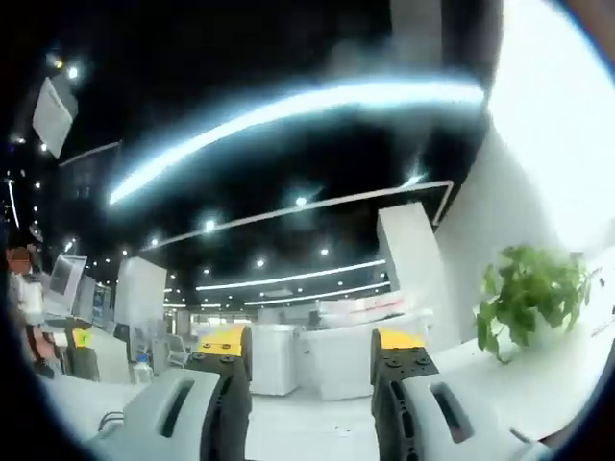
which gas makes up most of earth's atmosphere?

nitrogen

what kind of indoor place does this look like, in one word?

office

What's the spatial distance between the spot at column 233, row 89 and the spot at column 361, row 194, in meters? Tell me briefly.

About 2.12 m apart.

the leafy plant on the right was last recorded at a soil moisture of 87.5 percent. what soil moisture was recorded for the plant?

the plant's soil moisture was recorded as 87.5 percent.

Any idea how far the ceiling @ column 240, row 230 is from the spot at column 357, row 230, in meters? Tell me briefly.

I get 2.16 m.

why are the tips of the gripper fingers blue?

they aren't blue, the tips are yellow.

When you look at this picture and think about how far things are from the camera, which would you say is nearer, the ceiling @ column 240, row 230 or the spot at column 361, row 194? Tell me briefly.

The spot at column 361, row 194 is closest.

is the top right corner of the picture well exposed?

no, it's overexposed and blown out to white.

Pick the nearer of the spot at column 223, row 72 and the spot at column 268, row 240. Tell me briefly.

The spot at column 223, row 72 is the nearer one.

